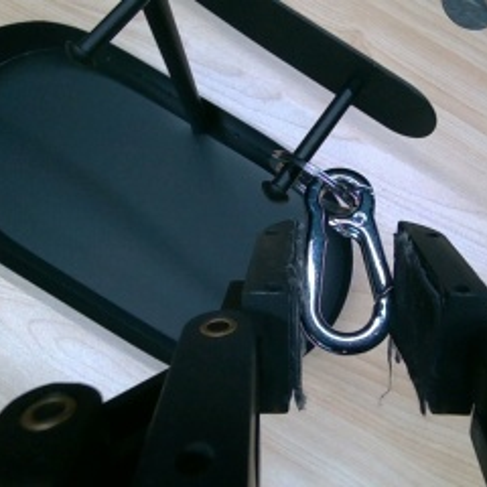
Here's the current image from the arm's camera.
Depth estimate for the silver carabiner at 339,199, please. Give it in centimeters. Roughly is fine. 9cm
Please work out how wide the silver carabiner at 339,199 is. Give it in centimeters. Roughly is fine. 2cm
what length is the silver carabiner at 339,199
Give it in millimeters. 39mm
